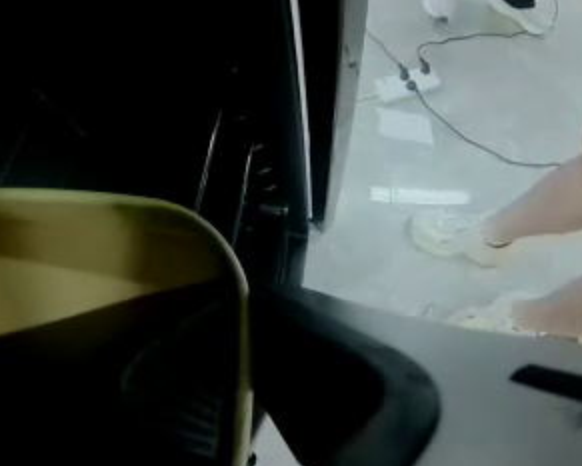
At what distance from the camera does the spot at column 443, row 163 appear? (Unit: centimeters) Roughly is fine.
Relative to the camera, the spot at column 443, row 163 sits at a depth of 100 cm.
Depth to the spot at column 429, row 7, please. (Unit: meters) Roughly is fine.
In this image, the depth of the spot at column 429, row 7 is roughly 1.16 m.
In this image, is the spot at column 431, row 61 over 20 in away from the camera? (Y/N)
Y
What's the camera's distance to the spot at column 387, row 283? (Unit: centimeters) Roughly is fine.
The distance from the camera to the spot at column 387, row 283 is 93 cm.
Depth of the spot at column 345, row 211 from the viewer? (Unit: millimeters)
Seen from the camera, the spot at column 345, row 211 lies at a depth of 995 mm.
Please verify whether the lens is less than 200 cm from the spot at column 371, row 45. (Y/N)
Y
